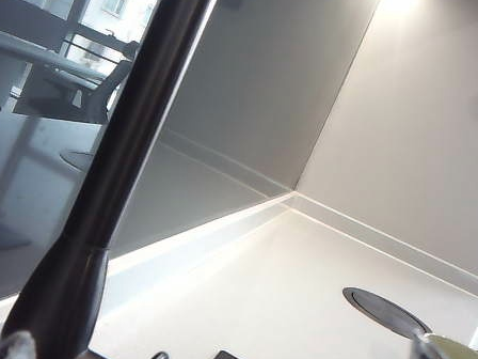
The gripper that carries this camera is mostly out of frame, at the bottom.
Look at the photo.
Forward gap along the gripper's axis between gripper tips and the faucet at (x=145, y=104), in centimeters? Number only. 13.7
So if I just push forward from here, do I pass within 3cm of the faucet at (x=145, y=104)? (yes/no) no
